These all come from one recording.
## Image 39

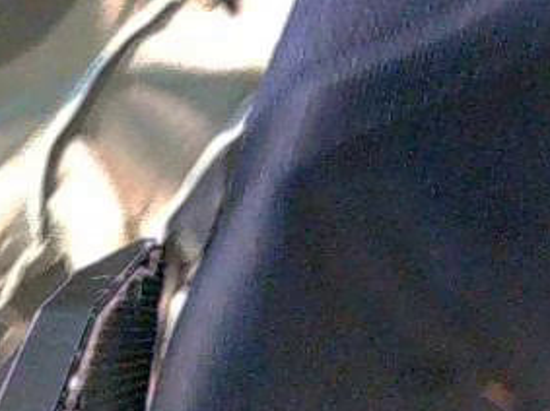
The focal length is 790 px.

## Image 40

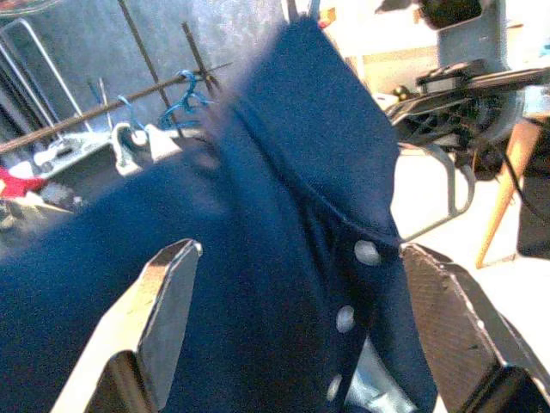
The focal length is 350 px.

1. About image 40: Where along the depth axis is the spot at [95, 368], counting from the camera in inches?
2.5 inches
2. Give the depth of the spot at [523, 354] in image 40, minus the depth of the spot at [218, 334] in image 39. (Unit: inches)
-1.3 inches
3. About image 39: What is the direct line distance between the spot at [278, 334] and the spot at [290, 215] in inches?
0.6 inches
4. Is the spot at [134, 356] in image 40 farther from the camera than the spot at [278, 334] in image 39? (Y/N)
N
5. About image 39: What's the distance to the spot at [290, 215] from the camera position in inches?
3.8 inches
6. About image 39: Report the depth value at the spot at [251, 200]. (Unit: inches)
3.8 inches
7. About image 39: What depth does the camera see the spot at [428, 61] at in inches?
3.9 inches
